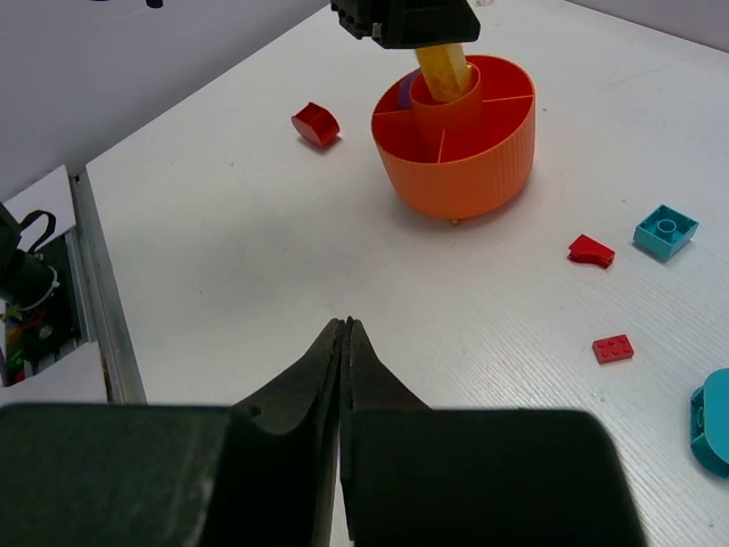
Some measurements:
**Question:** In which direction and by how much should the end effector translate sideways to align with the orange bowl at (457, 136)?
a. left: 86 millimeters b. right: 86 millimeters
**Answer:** b

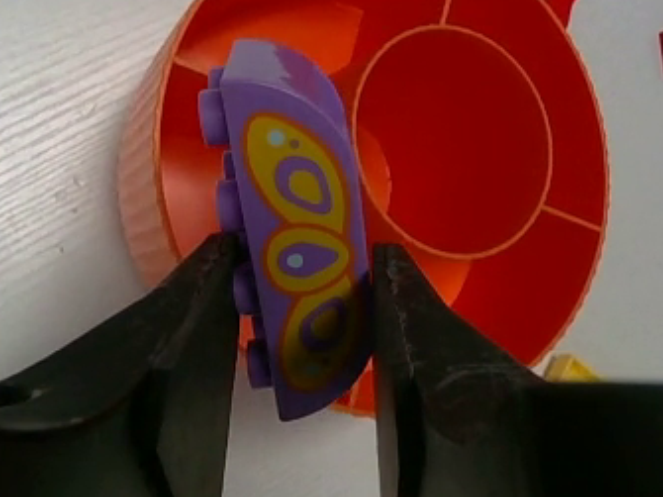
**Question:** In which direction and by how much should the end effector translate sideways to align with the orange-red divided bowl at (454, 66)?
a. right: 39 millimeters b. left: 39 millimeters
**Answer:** a

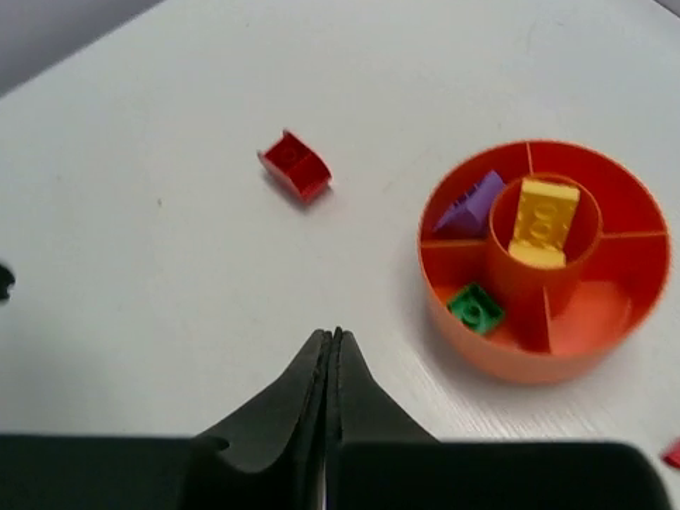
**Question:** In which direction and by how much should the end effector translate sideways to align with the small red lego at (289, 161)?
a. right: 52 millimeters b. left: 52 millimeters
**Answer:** b

